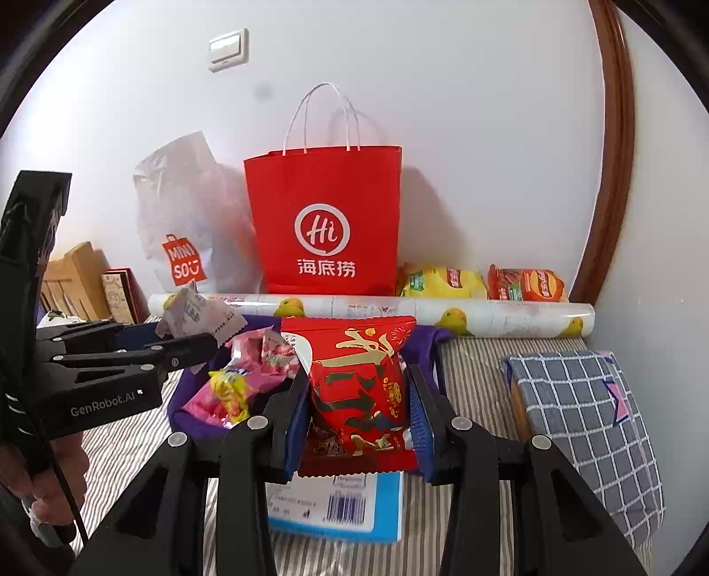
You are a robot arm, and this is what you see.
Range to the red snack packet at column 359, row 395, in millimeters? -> The red snack packet at column 359, row 395 sits about 98 mm away.
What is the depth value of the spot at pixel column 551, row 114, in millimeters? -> Estimated at 333 mm.
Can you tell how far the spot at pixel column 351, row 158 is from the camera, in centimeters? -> Roughly 32.7 cm from the viewpoint.
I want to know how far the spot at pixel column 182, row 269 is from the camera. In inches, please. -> Looks like 16.7 in.
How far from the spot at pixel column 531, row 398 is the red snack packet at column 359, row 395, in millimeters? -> That's roughly 284 mm.
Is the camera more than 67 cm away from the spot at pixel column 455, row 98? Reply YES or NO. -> NO
